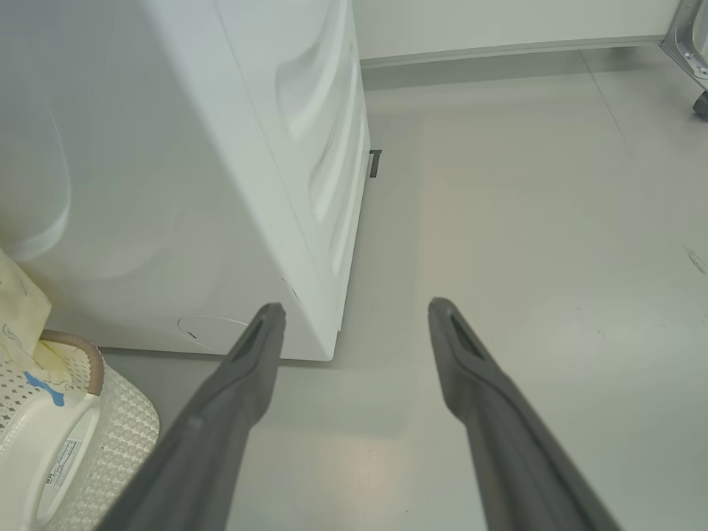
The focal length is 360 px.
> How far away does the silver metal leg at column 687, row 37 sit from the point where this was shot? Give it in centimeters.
The silver metal leg at column 687, row 37 sits about 61.4 centimeters away.
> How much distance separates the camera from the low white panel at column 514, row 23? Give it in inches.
Approximately 24.7 inches.
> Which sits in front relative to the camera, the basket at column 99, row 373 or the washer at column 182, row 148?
The washer is nearer the lens.
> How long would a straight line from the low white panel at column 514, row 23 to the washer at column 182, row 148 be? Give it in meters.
About 0.690 meters.
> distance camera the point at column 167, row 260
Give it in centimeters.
Close to 29.0 centimeters.
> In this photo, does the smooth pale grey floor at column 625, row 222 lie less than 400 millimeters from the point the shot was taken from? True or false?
false
